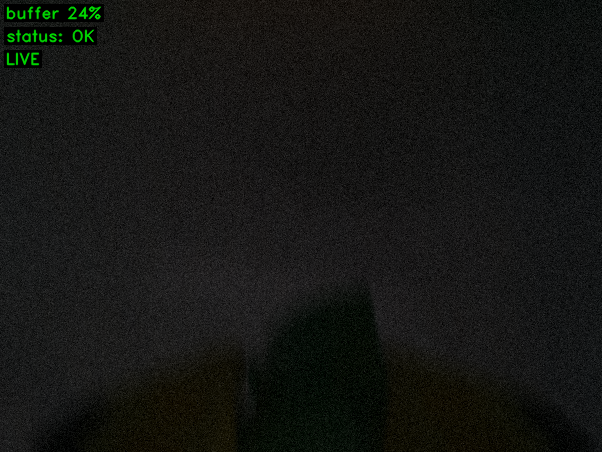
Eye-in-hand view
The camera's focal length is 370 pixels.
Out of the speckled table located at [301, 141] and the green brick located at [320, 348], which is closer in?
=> green brick
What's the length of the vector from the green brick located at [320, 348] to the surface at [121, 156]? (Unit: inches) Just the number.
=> 5.1
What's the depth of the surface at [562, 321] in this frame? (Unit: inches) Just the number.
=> 6.4
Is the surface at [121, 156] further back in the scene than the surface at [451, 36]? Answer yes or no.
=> yes
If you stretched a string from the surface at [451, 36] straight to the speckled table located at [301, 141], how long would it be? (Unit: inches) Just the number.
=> 2.7
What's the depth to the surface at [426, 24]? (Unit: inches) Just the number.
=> 5.3
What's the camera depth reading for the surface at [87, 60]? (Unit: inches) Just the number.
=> 6.0
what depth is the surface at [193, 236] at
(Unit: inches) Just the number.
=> 6.7
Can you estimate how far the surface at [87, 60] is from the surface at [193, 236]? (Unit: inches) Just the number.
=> 3.4
